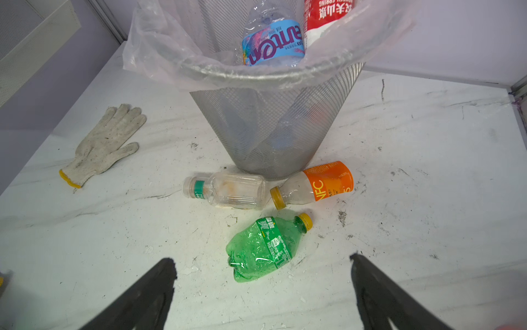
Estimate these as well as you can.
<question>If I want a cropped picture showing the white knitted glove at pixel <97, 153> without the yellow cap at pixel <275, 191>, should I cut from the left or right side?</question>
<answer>right</answer>
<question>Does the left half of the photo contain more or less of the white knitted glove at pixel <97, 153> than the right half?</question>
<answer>more</answer>
